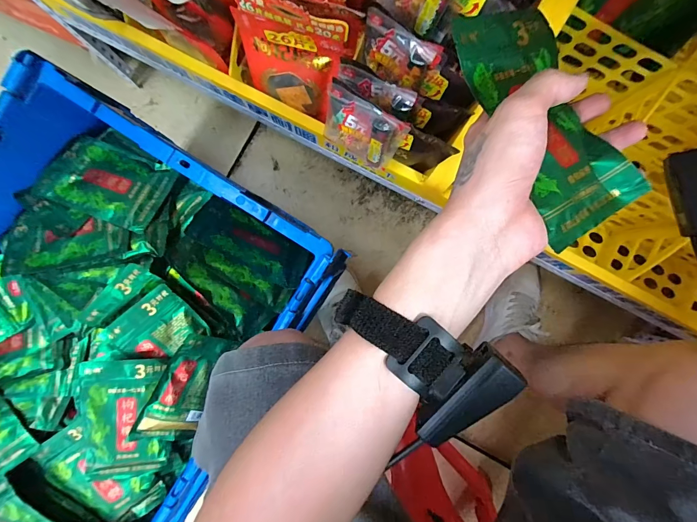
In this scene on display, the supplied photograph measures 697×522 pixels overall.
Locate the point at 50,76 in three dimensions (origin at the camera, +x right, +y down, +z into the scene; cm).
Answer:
(-33.4, -20.7, 37.2)

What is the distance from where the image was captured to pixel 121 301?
1.313 ft

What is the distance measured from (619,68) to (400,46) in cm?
28.0

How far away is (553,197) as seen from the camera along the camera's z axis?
0.212 meters

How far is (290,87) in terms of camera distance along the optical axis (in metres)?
0.447

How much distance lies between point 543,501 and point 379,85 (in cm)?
45.1

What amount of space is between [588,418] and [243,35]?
0.572 m

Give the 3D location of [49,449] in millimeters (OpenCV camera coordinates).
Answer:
(-373, 236, 415)

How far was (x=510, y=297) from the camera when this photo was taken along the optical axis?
2.296 feet

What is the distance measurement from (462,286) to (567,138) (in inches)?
5.56

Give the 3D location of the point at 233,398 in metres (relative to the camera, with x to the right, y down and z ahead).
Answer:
(-0.082, 0.098, 0.237)

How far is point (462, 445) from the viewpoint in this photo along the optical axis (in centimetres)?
79.0

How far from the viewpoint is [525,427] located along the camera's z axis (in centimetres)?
77.7

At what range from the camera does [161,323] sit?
414mm

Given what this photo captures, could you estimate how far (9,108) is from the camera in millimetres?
377

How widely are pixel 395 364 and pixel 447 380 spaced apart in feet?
0.150

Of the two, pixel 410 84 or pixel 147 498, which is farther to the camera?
pixel 147 498

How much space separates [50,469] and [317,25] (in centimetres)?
61.0

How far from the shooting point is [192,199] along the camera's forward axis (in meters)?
0.459

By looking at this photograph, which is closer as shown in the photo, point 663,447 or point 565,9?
point 663,447

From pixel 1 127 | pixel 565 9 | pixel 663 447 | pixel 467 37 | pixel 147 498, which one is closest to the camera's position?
pixel 467 37

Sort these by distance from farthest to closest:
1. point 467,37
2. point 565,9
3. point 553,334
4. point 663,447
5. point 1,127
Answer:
point 553,334, point 1,127, point 565,9, point 663,447, point 467,37

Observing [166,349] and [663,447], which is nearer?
[663,447]
